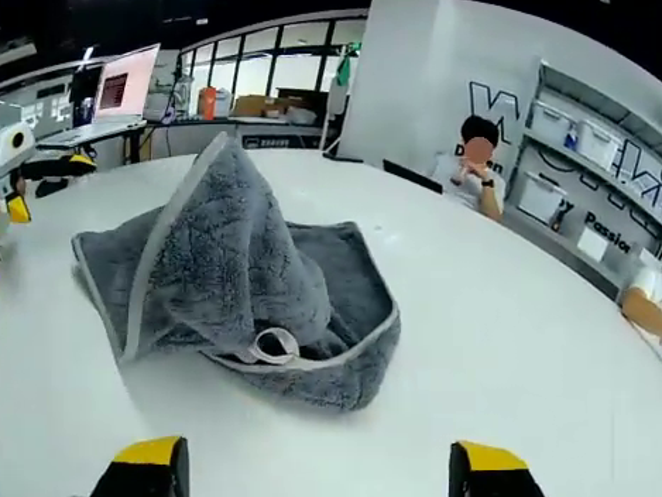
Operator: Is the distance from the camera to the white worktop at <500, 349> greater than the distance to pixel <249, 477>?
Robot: Yes.
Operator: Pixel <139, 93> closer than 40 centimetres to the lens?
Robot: No.
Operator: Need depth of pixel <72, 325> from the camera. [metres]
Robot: It's 0.200 metres away.
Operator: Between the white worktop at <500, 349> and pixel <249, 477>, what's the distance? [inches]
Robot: I get 12.2 inches.
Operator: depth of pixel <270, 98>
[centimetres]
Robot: Close to 293.4 centimetres.
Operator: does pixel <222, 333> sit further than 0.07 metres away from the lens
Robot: Yes.
